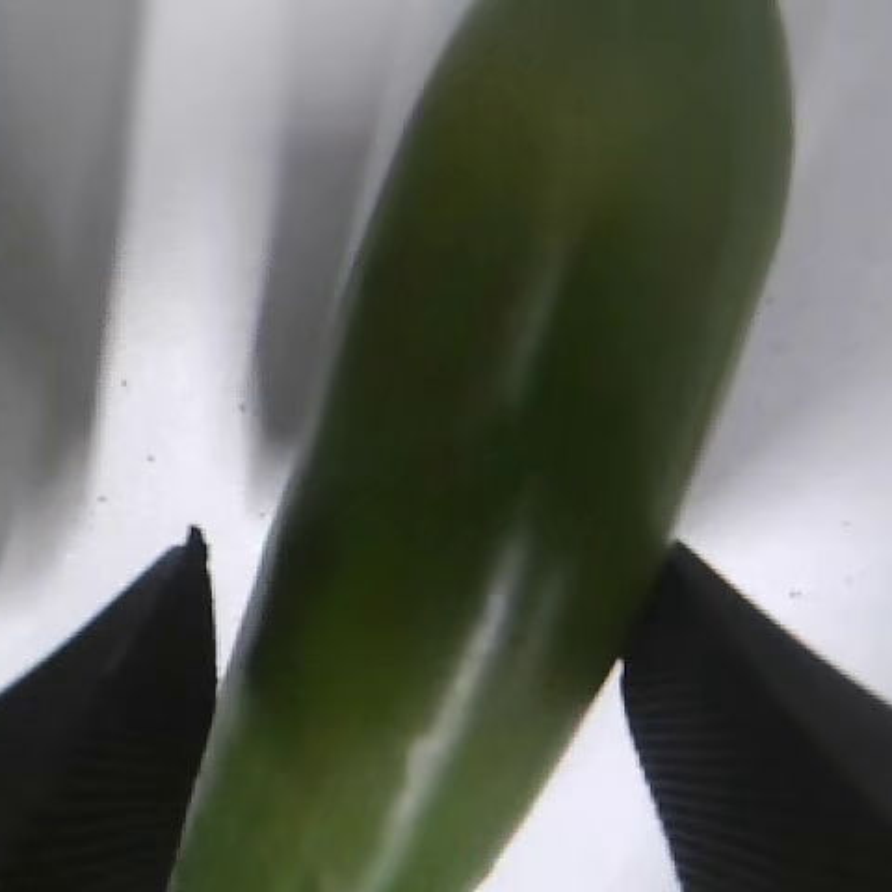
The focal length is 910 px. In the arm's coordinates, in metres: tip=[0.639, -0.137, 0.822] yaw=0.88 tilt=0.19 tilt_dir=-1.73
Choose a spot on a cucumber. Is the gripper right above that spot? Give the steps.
Cucumber: at (536, 372)
Going straight down, the gripper lands at: (419, 603)
Error right in the image ≈ 0.013 m
Error up in the image ≈ 0.039 m
Image right, in the arm's axes = (cos(yaw), sin(yaw)) = (cos(0.88), sin(0.88)) = (0.637, 0.771)
Image up, in the arm's axes = (-sin(yaw), cos(yaw)) = (-0.771, 0.637)
Move = error right × image right + error up × image up = 0.013 × (0.637, 0.771) + 0.039 × (-0.771, 0.637) = (-0.022, 0.035) m
New position = tip + move = (0.639, -0.137) + (-0.022, 0.035) = (0.617, -0.102) m
Length of the move = √((-0.022)² + 0.035²) = 0.041 m
Lined up (within 0.02 m)? 0.041 ≥ 0.02, so no
